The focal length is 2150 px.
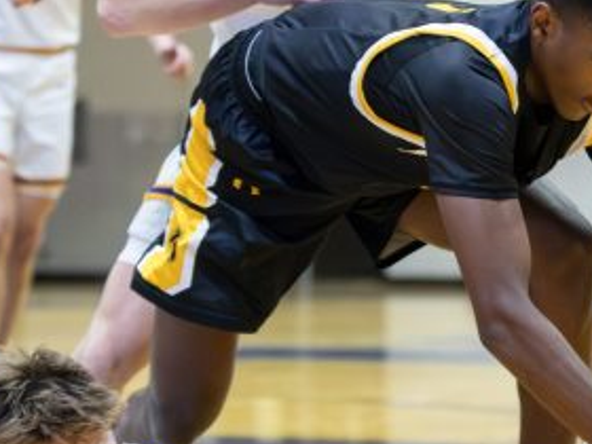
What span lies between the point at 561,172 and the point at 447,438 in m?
8.92

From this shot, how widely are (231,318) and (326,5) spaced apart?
65 centimetres

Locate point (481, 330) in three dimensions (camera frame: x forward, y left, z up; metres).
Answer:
(3.36, -0.29, -0.17)

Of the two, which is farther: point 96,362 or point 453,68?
point 96,362

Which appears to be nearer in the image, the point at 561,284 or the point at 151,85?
the point at 561,284

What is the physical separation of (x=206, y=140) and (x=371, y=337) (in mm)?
7375

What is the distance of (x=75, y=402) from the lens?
3.59 metres

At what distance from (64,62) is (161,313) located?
459 cm

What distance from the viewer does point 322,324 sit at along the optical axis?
12538 millimetres

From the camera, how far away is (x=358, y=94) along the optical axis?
3.72 metres

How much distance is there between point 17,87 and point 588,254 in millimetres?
4904

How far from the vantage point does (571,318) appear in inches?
157

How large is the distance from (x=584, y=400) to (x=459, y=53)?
0.61 meters

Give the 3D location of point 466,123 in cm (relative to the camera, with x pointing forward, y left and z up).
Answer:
(343, -27, 16)

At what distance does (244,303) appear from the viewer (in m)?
4.20

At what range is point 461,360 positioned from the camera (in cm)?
1006

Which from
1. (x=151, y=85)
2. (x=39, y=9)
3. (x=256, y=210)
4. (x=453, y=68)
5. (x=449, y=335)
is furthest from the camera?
(x=151, y=85)

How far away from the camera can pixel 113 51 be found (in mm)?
16723

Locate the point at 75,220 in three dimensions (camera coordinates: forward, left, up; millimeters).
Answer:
(16997, 1749, 8)

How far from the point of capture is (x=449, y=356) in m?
10.3

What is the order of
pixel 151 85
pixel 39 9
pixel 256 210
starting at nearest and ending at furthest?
1. pixel 256 210
2. pixel 39 9
3. pixel 151 85

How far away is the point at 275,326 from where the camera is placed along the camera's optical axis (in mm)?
12365

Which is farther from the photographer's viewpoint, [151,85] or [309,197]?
[151,85]
